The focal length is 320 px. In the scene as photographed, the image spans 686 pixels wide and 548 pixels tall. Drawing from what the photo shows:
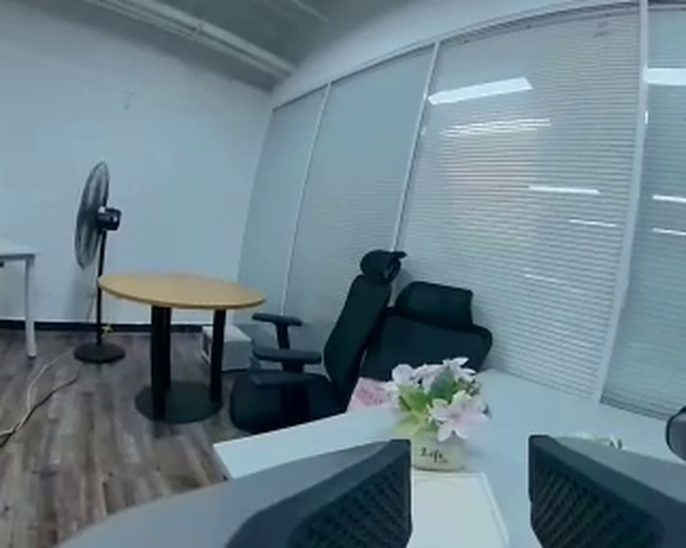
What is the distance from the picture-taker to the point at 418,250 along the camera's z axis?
4.960 ft

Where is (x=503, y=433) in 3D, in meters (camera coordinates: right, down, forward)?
(0.342, 0.375, 0.620)

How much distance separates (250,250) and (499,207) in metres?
2.50

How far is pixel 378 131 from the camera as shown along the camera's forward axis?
189.9 centimetres

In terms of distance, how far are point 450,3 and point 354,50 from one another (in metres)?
0.88

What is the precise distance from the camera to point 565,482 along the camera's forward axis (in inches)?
2.37

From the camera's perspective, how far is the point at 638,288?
2.375 feet

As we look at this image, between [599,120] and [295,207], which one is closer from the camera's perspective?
[599,120]

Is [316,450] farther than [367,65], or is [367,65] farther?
[367,65]

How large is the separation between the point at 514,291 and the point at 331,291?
48.08 inches

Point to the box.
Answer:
(452,532)

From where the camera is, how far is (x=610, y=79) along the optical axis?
83.6 centimetres

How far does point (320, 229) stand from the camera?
2252 mm

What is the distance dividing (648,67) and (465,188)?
0.92 m

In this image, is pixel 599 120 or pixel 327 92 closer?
pixel 599 120

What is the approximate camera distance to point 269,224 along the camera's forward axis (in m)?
2.91

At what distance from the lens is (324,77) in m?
2.53

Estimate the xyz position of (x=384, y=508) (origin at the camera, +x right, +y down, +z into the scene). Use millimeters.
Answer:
(7, 64, 78)
